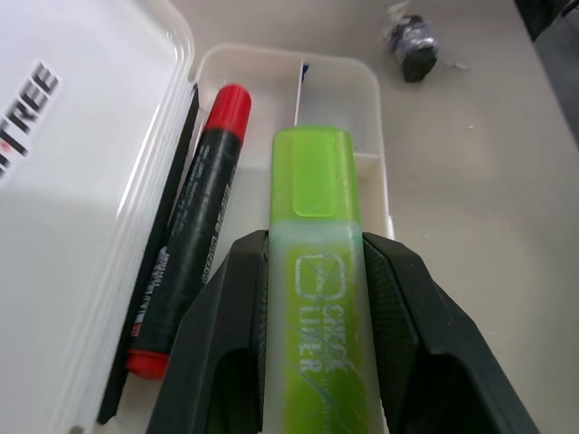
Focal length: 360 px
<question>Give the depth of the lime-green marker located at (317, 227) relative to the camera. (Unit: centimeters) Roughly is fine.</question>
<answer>It's 9 centimeters away.</answer>
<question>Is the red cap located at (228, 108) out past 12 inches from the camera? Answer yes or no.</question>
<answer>No</answer>
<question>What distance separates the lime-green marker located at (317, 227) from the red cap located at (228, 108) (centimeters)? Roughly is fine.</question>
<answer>~9 centimeters</answer>
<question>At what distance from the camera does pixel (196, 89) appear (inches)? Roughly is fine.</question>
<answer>Around 7 inches.</answer>
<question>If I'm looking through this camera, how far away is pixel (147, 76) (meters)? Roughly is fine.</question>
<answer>Roughly 0.15 meters.</answer>
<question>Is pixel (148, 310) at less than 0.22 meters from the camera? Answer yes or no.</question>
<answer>Yes</answer>
